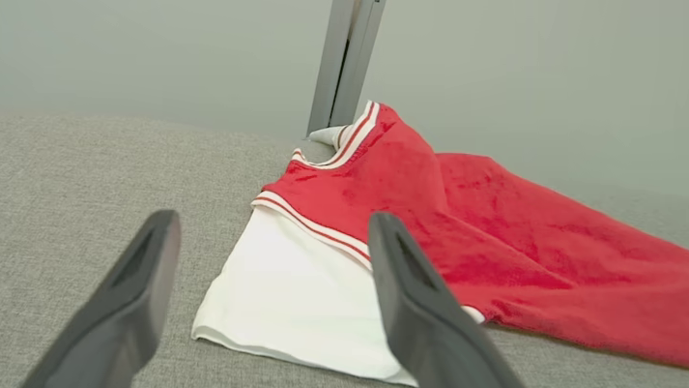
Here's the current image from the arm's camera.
Check: point column 484, row 301 nearer than 50 centimetres to camera? Answer yes or no. Yes
Check: point column 549, row 55 nearer than 100 centimetres to camera? Answer yes or no. Yes
Check: point column 12, row 185 nearer than 20 centimetres to camera? Answer yes or no. No
Check: point column 313, row 99 nearer than 30 centimetres to camera? Answer yes or no. No
Check: point column 297, row 290 nearer than 61 centimetres to camera? Answer yes or no. Yes
Check: point column 485, row 261 nearer than 58 centimetres to camera? Answer yes or no. Yes
Not the pixel distance, the real one: how far is point column 484, row 301 from point column 468, row 46? Approximately 56.6 centimetres
